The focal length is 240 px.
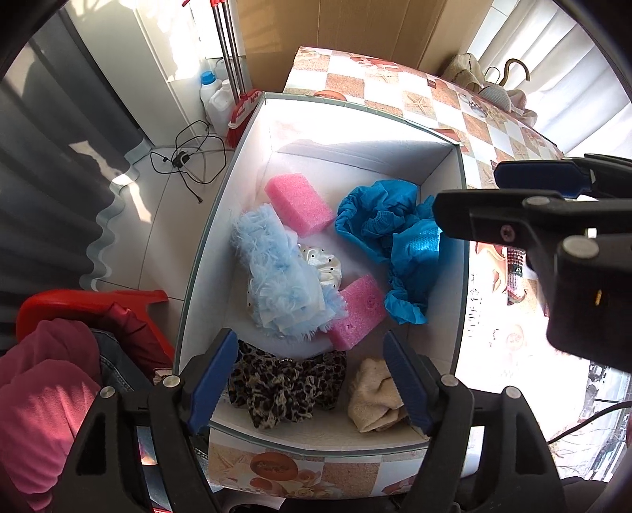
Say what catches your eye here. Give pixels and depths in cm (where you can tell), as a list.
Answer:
- leopard-print scrunchie (284, 388): 16.4 cm
- crumpled blue cloth (391, 233)
- broom (241, 110): 68.8 cm
- white open box (446, 144): 19.6 cm
- beige cloth (371, 398): 17.5 cm

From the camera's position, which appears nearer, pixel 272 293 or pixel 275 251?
pixel 272 293

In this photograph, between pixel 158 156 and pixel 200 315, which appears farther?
pixel 158 156

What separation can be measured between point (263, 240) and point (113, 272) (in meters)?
1.005

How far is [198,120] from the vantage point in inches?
31.01

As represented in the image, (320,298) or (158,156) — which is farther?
(158,156)

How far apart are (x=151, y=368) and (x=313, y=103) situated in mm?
575

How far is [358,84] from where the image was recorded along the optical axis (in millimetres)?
319

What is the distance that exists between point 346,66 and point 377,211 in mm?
327

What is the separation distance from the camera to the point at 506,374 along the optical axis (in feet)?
0.627

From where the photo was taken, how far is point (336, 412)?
0.686 feet

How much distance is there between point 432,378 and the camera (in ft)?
0.236

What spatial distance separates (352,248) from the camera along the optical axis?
0.849 feet

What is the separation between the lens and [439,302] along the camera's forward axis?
0.195m

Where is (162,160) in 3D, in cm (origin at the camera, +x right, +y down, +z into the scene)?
(-63.9, -47.3, 83.5)

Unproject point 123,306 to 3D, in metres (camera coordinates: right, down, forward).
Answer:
(-0.451, 0.090, 0.455)

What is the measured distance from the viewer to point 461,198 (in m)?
0.070

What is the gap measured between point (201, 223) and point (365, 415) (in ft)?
2.802
